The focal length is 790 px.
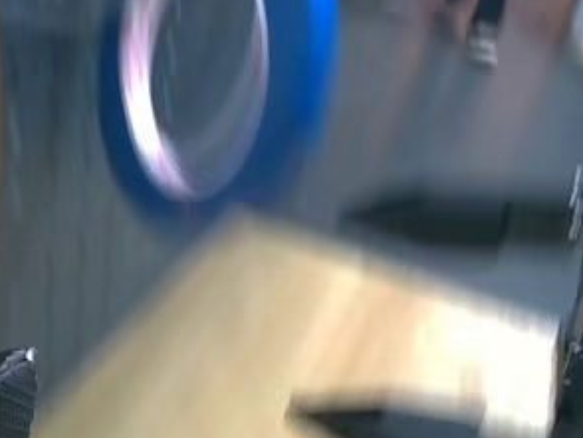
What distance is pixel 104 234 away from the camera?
1.183ft

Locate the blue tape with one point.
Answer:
(213,38)

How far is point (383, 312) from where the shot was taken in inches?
19.14

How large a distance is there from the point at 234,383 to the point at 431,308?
155 mm

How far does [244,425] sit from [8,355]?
11.61 inches

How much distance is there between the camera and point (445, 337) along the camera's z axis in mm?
475

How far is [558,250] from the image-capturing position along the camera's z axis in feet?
0.750

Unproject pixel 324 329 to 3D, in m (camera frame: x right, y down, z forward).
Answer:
(0.019, 0.066, 0.458)

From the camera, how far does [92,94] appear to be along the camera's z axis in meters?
0.300

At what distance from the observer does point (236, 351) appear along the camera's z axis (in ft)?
1.395

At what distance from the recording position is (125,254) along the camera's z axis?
393mm

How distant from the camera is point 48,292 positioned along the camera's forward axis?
0.326 m

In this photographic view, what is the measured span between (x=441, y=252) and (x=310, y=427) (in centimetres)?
7.6

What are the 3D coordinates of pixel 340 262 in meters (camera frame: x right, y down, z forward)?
(0.031, 0.030, 0.523)
